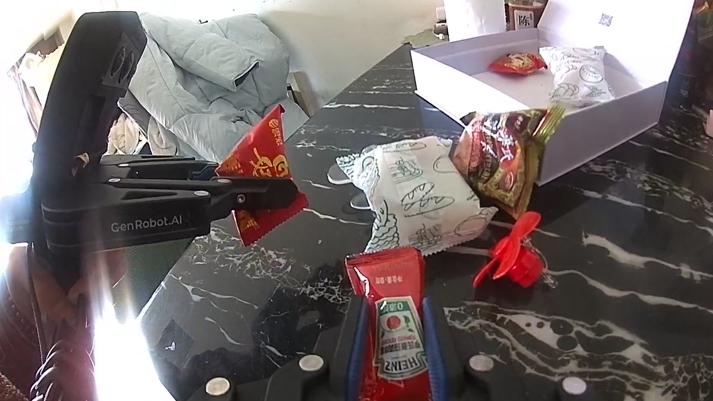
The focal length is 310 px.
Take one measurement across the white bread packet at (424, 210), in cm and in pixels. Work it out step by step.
Physical size ≈ 7.7 cm
Endpoints: (402, 141), (438, 251)
Apparent size = sqrt((438 - 402)^2 + (251 - 141)^2) = 116 px
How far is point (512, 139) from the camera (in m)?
0.188
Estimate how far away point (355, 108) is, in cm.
38.2
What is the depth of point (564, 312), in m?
0.157
